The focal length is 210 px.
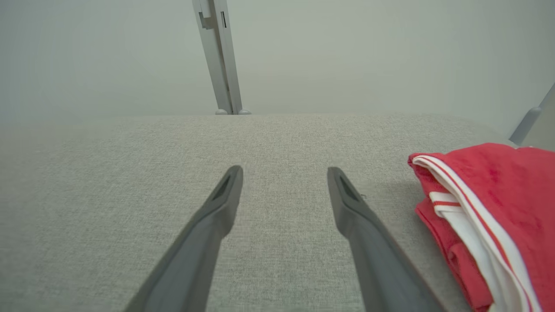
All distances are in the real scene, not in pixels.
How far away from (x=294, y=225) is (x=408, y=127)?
24.9 cm

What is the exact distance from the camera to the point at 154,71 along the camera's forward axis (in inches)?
24.10

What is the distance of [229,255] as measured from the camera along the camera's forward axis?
17.0 cm

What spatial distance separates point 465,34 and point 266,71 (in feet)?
1.704

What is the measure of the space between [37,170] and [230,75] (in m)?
0.463

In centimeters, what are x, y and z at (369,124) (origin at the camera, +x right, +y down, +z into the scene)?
(14.4, -4.6, 33.1)

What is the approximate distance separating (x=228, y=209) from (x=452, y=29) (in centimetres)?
71.1

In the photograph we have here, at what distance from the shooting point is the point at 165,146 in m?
0.311

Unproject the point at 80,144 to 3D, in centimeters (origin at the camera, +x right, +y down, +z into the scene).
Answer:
(-31.0, -1.6, 32.8)

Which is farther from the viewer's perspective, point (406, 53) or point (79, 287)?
point (406, 53)

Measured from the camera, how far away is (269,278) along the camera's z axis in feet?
0.510

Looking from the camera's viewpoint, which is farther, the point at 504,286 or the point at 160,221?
the point at 160,221

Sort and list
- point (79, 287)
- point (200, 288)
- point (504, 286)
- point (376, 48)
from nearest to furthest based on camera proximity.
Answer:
1. point (200, 288)
2. point (504, 286)
3. point (79, 287)
4. point (376, 48)

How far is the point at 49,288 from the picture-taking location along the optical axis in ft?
0.513

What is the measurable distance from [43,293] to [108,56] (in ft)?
2.142

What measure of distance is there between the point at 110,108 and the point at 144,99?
13.3 cm

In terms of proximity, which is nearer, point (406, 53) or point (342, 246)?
point (342, 246)

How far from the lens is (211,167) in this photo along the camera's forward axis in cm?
26.3

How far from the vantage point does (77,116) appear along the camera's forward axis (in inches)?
27.65

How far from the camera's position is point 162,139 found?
12.99 inches

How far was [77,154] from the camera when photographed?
306 mm

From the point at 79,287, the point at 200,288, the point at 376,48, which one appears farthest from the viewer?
the point at 376,48

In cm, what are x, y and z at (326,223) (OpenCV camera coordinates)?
(4.4, 6.2, 18.9)
